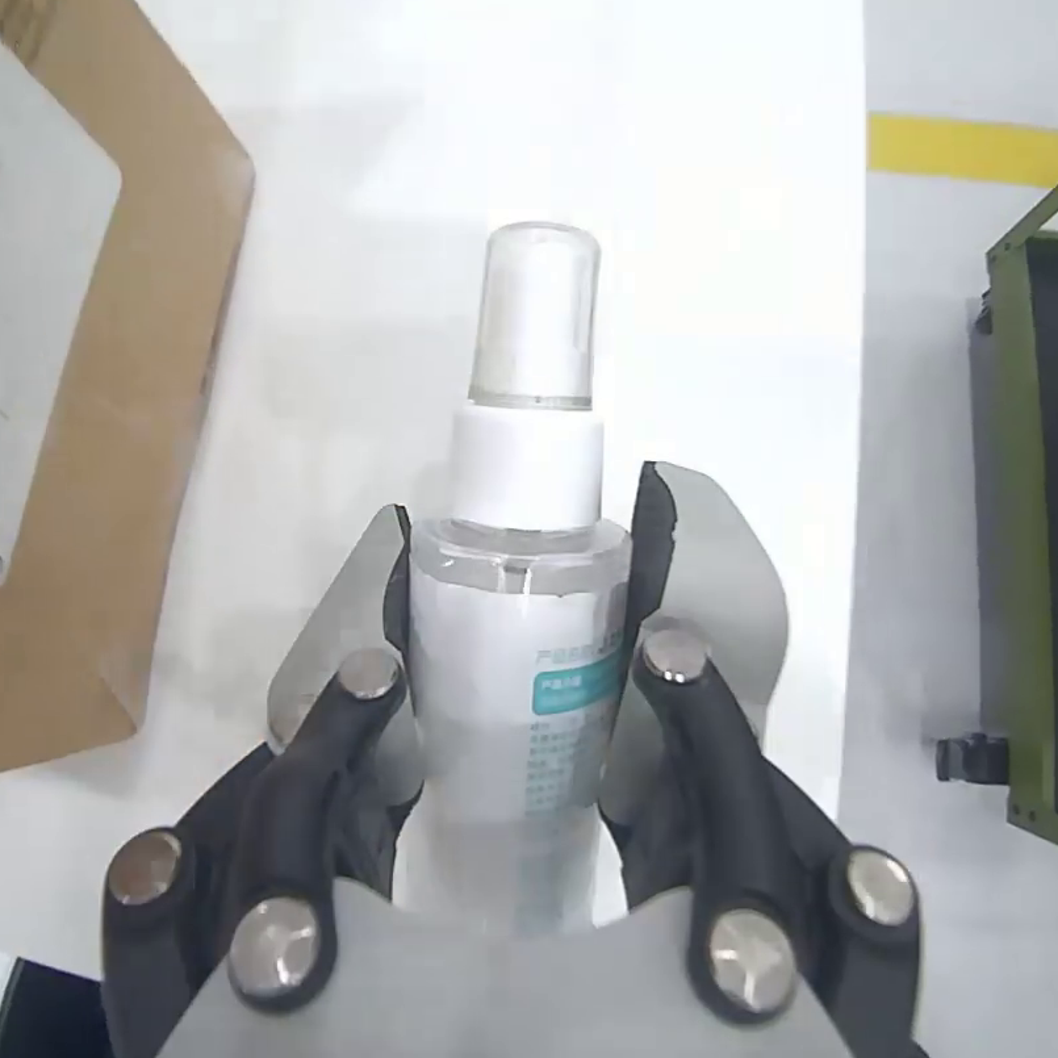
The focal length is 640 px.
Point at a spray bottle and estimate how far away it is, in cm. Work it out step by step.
Position in the image: (518, 586)
Edges: (410, 577), (625, 579)
Size in pixels = √((625 - 410)² + (579 - 577)²) = 215 px
Actual size ≈ 3.5 cm
Distance = focal length × actual size / size in pixels = 640 × 3.5 / 215 = 10.4 cm
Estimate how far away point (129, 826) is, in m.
0.23
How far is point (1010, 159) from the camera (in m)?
0.85
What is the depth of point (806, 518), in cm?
21.5
